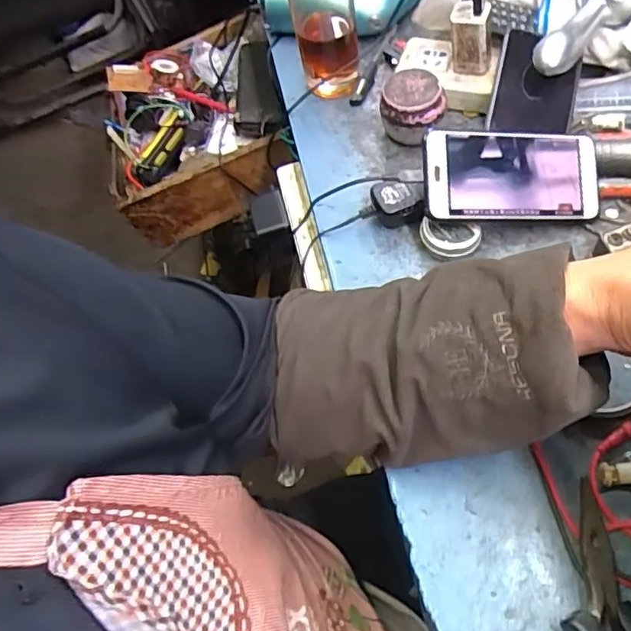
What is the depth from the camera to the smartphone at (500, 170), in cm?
49.0
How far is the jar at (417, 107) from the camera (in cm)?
55.7
